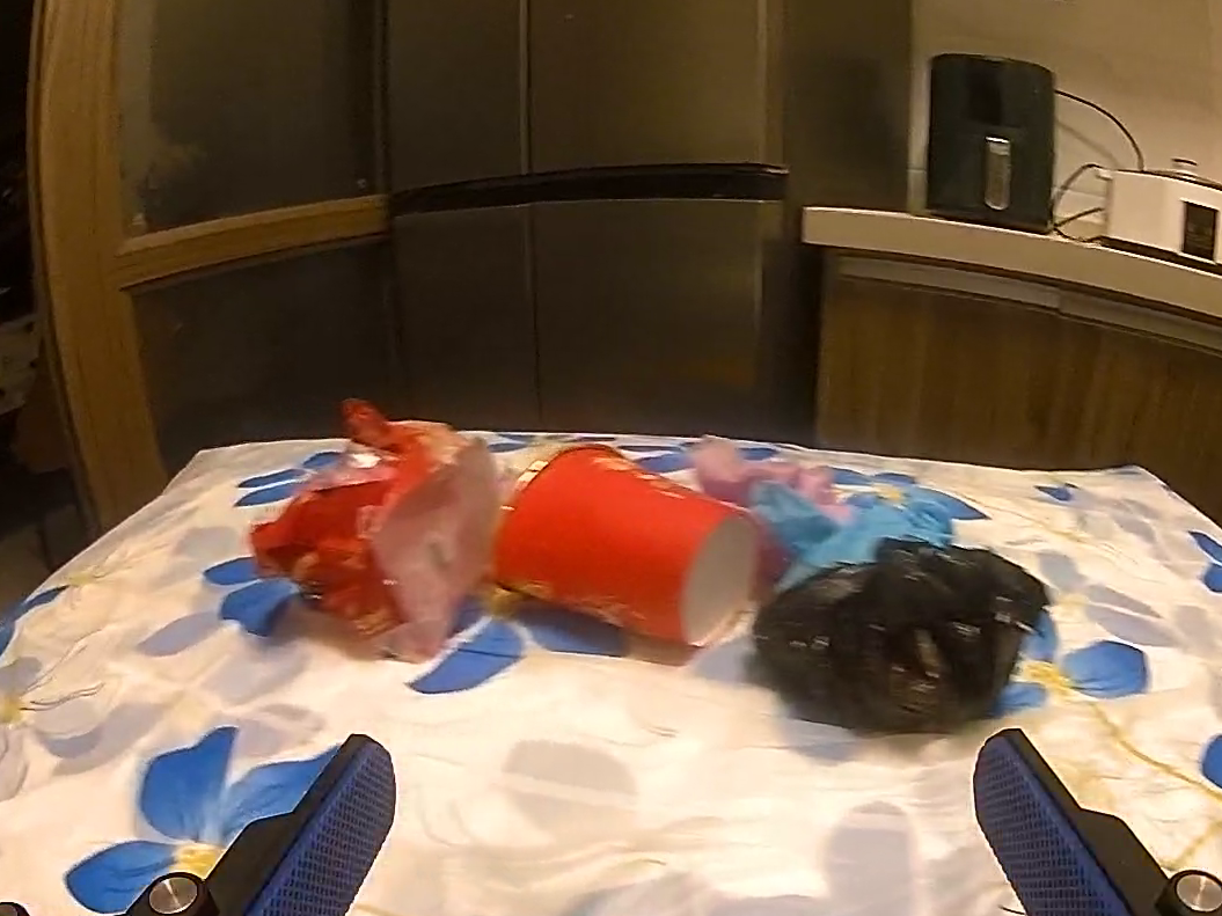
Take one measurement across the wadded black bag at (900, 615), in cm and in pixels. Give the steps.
Physical size ≈ 6.4 cm
Edge pixels: (882, 734), (912, 538)
Size in the image = √((912 - 882)² + (734 - 538)²) = 198 px
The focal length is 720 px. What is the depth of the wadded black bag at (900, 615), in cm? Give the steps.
Distance = focal length · physical size / size in the image = 720 · 6.4 / 198 = 23.3 cm
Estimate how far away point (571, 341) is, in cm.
98.7
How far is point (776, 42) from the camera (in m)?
0.69
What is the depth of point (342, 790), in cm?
9.0
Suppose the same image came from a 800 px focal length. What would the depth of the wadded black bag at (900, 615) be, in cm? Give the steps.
Distance = focal length · physical size / size in the image = 800 · 6.4 / 198 = 25.9 cm
